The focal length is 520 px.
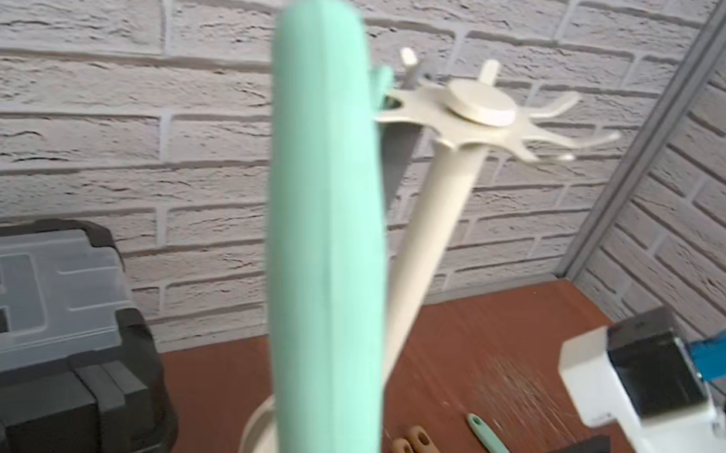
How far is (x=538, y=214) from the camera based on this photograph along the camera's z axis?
835mm

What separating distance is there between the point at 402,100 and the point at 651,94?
0.719 meters

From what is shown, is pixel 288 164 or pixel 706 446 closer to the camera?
pixel 288 164

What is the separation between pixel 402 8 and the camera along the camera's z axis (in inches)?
20.44

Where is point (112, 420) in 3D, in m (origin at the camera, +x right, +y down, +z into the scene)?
(-0.168, 0.122, 0.325)

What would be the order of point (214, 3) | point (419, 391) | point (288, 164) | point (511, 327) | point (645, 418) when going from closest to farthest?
point (288, 164)
point (645, 418)
point (214, 3)
point (419, 391)
point (511, 327)

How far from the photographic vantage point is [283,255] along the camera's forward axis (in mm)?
48

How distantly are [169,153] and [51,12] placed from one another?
0.137 m

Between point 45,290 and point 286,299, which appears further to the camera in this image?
point 45,290

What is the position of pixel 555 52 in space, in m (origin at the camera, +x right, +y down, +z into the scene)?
(0.222, -0.184, 0.651)

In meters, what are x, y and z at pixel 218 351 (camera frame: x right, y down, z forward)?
(-0.172, 0.140, 0.590)

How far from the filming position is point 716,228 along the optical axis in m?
0.768

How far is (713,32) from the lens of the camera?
0.748 metres

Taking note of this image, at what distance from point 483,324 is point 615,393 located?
20.77 inches

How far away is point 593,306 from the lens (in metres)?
0.875

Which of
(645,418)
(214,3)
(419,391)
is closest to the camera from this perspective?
(645,418)

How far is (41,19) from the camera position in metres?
0.382

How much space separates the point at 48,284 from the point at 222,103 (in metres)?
0.210

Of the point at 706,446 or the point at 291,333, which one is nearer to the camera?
the point at 291,333

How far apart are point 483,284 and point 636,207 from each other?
0.260 metres

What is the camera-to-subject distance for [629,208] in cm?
86.6

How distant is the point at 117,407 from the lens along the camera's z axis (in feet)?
1.066

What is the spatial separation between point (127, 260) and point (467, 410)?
423mm
